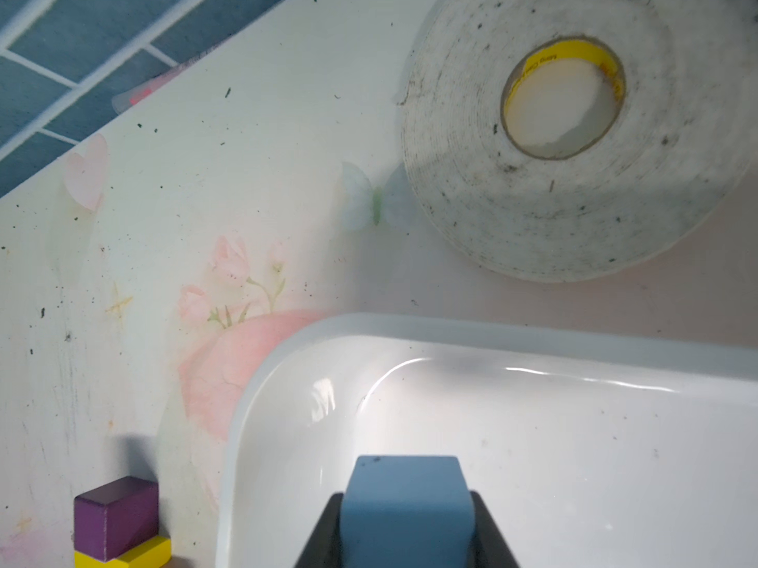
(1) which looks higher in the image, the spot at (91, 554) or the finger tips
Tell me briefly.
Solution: In the image, the finger tips appear higher than the spot at (91, 554).
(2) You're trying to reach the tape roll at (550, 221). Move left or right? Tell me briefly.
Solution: Confirmed: right.
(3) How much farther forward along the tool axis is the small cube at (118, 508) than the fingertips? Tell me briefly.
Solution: 6.5 centimetres.
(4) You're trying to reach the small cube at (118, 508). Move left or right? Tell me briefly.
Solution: Left!
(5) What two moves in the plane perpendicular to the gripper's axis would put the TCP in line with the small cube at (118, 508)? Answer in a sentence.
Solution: You'd move 16.0 centimetres to the left and 9.5 centimetres down.
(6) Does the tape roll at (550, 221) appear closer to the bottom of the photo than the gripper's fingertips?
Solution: No.
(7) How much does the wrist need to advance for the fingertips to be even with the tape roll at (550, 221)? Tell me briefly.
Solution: 6.9 centimetres or so.
